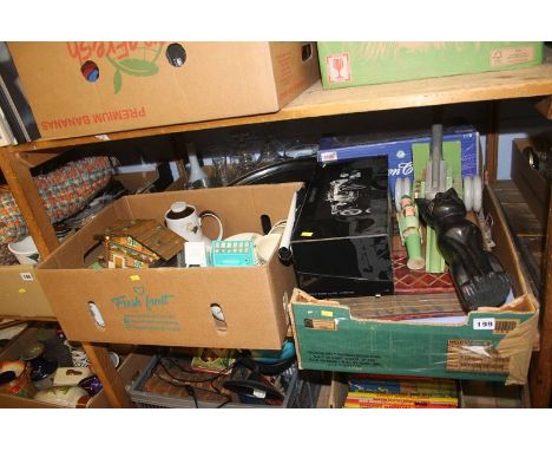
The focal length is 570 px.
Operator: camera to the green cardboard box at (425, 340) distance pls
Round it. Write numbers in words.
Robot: ninety-five centimetres
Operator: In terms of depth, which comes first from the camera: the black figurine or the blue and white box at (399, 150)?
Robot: the black figurine
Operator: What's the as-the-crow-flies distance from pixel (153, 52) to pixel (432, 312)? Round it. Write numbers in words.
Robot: sixty-four centimetres
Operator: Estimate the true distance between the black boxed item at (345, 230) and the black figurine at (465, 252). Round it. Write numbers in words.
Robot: twenty-one centimetres
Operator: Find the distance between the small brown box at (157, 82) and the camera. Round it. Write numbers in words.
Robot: ninety-five centimetres
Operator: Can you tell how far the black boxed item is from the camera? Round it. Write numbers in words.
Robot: ninety-nine centimetres
